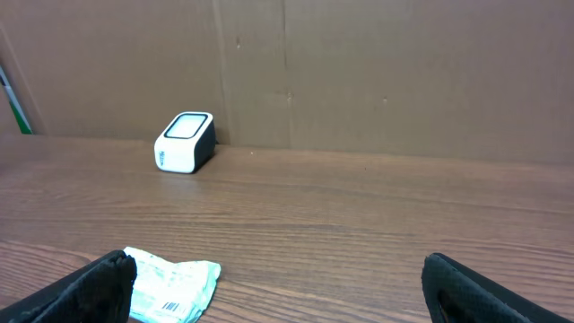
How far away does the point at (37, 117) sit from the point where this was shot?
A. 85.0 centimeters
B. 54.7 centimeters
A

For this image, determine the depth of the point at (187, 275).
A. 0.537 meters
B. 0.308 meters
B

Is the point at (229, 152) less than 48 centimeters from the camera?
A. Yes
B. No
B

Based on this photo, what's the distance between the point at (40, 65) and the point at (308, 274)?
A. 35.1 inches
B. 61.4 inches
A

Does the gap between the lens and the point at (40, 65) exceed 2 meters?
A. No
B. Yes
A

